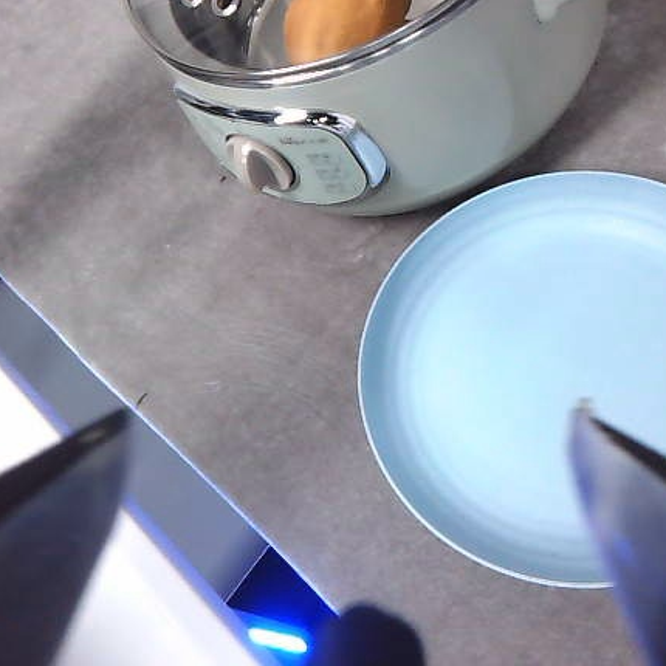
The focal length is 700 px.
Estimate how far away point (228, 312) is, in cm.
43.7
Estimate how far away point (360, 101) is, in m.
0.314
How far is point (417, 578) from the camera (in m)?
0.333
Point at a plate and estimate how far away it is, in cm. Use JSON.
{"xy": [604, 287], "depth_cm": 35.5}
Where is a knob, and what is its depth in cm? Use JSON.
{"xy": [259, 166], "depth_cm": 35.6}
